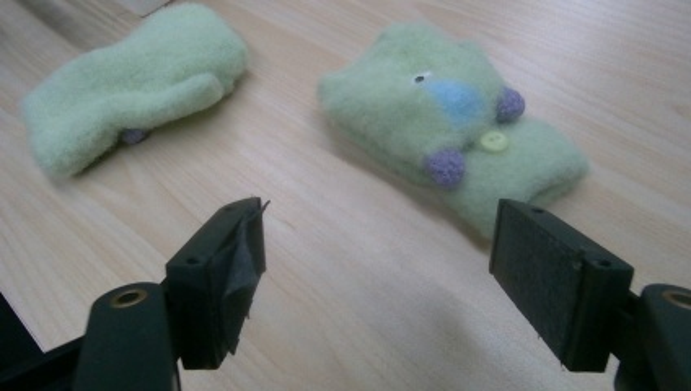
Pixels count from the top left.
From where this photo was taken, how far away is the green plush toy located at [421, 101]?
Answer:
The depth of the green plush toy located at [421, 101] is 14.7 cm.
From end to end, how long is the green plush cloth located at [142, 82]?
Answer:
In the real world, the longest dimension of the green plush cloth located at [142, 82] is about 10.9 cm.
